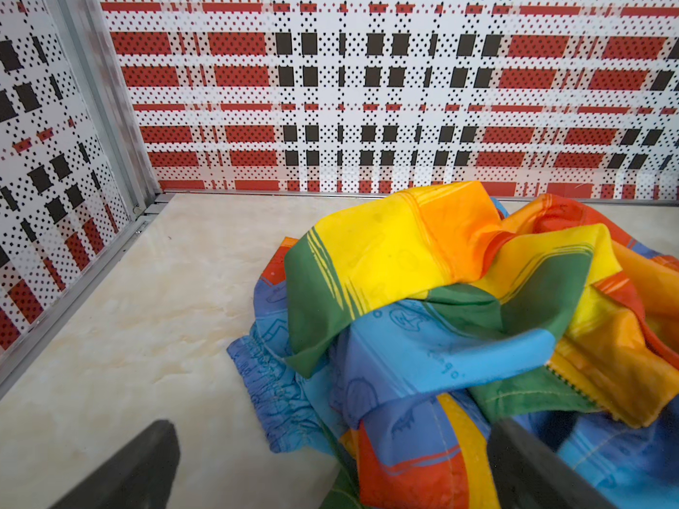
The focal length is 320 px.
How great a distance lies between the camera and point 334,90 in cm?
42.9

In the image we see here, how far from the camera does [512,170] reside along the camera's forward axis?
498 millimetres

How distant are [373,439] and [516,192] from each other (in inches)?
19.28

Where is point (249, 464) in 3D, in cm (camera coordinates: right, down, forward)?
(-5.4, 11.9, 19.5)

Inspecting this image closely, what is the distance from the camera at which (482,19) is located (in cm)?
38.3

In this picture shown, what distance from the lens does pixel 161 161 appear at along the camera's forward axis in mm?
479

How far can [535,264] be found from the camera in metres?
0.174

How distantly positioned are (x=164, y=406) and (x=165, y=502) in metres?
0.155

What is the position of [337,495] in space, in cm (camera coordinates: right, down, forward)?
(-0.1, 12.0, 17.3)

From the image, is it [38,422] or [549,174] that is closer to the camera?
[38,422]

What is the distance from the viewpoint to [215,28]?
1.254 ft

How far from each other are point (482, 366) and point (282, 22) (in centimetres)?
41.1

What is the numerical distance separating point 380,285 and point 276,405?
11.1cm

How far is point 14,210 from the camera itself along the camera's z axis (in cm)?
30.7

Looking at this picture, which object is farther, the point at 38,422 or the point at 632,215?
the point at 632,215

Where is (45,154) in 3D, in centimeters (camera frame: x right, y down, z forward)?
(-31.6, -10.1, 33.7)

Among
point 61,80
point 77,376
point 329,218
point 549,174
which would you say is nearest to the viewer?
point 329,218

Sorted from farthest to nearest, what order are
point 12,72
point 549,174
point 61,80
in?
point 549,174 > point 61,80 > point 12,72

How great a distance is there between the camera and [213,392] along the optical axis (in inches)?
9.03

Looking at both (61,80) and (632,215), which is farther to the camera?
(632,215)

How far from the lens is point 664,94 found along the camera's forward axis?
0.433 metres

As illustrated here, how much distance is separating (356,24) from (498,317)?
36.1 cm

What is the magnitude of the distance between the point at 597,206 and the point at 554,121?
12.2 centimetres
